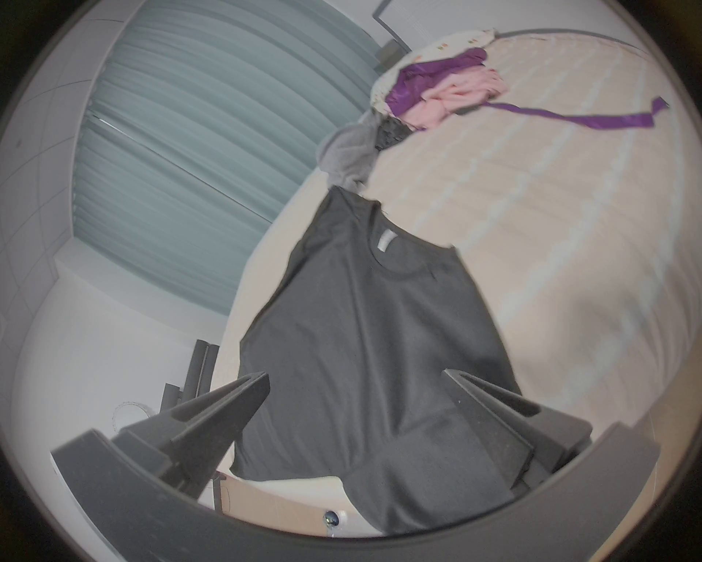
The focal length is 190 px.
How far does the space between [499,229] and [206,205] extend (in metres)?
1.982

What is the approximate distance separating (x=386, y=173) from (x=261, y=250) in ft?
3.362

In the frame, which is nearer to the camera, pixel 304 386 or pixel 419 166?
pixel 304 386

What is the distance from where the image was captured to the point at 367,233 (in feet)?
0.965

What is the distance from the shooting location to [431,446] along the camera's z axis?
0.345 ft

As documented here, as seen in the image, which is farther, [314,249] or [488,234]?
[314,249]

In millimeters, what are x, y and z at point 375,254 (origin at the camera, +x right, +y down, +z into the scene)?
(35, -36, 262)

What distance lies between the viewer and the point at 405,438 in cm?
12.2

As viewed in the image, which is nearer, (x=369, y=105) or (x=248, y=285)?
(x=248, y=285)

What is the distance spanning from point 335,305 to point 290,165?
1.497 metres

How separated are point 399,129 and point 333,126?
1172 mm

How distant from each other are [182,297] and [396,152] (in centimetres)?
288.9

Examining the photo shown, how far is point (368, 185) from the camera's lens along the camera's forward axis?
0.394 m

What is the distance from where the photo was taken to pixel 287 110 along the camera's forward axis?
3.439 feet

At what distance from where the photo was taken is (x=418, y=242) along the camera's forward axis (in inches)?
8.47

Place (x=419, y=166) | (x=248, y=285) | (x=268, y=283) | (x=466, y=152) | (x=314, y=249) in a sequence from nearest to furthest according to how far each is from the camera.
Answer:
(x=466, y=152) → (x=419, y=166) → (x=314, y=249) → (x=268, y=283) → (x=248, y=285)

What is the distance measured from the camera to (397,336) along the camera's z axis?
0.181m

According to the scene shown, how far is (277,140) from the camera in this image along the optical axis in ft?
3.885

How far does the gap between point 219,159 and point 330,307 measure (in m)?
1.669

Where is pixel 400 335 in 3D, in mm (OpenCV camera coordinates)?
(50, 54, 180)

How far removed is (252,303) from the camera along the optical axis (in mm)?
697

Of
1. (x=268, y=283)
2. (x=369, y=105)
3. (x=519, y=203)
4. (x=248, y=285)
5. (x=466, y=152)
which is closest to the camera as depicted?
(x=519, y=203)

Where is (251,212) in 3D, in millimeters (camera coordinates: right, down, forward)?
(-891, -610, 1526)
